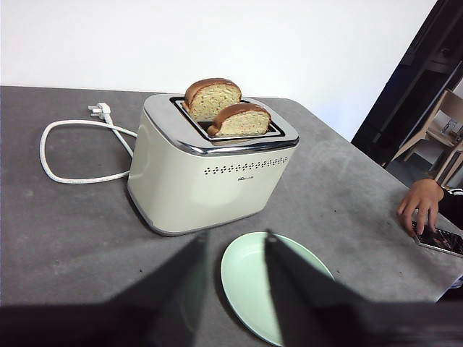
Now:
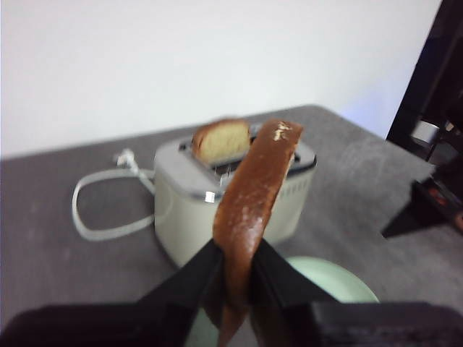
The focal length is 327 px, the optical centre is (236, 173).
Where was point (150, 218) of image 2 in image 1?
[122, 175]
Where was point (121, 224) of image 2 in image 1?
[91, 174]
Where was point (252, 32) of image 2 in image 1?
[246, 13]
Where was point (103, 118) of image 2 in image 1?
[82, 66]
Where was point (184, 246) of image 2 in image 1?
[162, 201]
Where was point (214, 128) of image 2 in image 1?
[208, 86]
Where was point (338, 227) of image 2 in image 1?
[303, 211]
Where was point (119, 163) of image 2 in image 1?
[94, 114]
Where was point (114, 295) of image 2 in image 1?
[79, 240]
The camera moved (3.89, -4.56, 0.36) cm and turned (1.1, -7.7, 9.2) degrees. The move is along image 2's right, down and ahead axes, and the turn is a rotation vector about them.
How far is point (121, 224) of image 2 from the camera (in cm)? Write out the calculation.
Match in image 1: (91, 174)
Lens distortion: small
With the camera's turn undone = (91, 174) rotated by (-1.1, 7.7, -9.2) degrees = (143, 199)
Shift in y = 199 − 224 = -25 px
Pixels from centre = 199 − 173 = 26 px
Depth = (focal length × move down − pixels from centre × move ahead) / shift = (327 × (-4.56) − 26 × 0.36) / (-25) = (-1491.12 − 9.36) / (-25) = -1500.48 / (-25) = 60.0 cm
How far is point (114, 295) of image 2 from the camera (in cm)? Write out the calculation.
Match in image 1: (79, 240)
Lens distortion: small
With the camera's turn undone = (79, 240) rotated by (-1.1, 7.7, -9.2) degrees = (142, 263)
Shift in y = 263 − 295 = -32 px
Pixels from centre = 263 − 173 = 90 px
Depth = (focal length × move down − pixels from centre × move ahead) / shift = (327 × (-4.56) − 90 × 0.36) / (-32) = (-1491.12 − 32.4) / (-32) = -1523.52 / (-32) = 47.6 cm
